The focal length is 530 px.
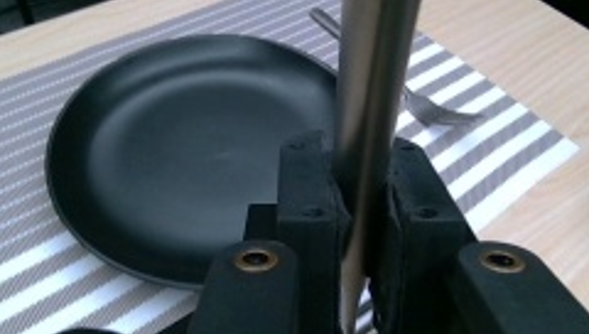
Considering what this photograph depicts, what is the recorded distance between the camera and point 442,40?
47.0 cm

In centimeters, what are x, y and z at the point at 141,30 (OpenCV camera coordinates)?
(-12.9, -11.5, 44.7)

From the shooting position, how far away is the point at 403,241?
0.259 ft

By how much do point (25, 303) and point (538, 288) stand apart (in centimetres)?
29.3

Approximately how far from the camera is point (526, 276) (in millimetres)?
68

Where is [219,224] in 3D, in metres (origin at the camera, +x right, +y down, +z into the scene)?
(-0.045, 0.035, 0.326)

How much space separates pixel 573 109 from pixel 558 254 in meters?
0.147

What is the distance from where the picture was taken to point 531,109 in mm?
421

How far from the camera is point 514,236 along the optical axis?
34.2 cm

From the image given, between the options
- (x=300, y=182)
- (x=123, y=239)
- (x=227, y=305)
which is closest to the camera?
(x=227, y=305)

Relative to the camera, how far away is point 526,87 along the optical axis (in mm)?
439

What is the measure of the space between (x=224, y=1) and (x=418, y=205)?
439 mm

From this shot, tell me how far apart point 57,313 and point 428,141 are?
0.871 ft

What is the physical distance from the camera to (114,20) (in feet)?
1.487

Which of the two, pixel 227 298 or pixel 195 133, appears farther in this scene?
pixel 195 133

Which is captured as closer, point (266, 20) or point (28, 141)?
point (28, 141)

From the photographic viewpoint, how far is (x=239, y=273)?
69 millimetres

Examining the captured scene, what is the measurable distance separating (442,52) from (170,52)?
23.0cm

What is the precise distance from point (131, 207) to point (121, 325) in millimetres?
71

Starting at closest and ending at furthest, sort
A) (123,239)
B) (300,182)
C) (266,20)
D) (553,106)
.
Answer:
1. (300,182)
2. (123,239)
3. (553,106)
4. (266,20)

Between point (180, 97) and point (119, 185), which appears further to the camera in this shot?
point (180, 97)

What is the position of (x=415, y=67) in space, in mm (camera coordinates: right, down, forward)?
(102, -83, 442)

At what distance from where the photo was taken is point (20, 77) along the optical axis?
40.2 centimetres
